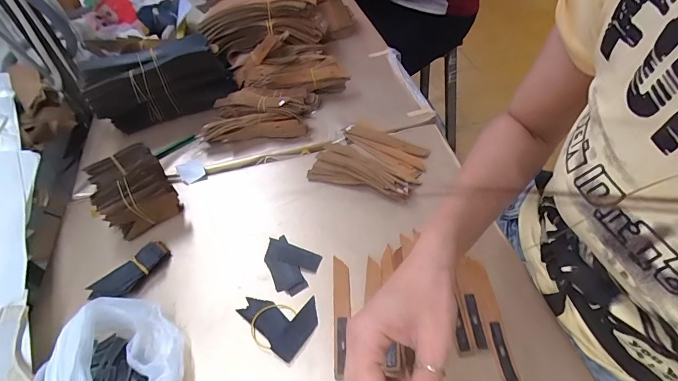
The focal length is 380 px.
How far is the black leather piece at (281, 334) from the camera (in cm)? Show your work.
Edges: (236, 310), (316, 310)
Actual size ≈ 8.2 cm
Apparent size = 316 − 236 = 80 px
Depth = focal length × actual size / apparent size = 380 × 8.2 / 80 = 38.9 cm
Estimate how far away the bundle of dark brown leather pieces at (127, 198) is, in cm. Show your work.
Edges: (106, 157), (147, 231)
Actual size ≈ 10.7 cm
Apparent size = √((147 − 106)² + (231 − 157)²) = 85 px
Depth = focal length × actual size / apparent size = 380 × 10.7 / 85 = 47.8 cm
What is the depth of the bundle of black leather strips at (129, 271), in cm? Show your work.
Edges: (88, 299), (165, 245)
Actual size ≈ 10.6 cm
Apparent size = √((165 − 88)² + (299 − 245)²) = 94 px
Depth = focal length × actual size / apparent size = 380 × 10.6 / 94 = 42.9 cm
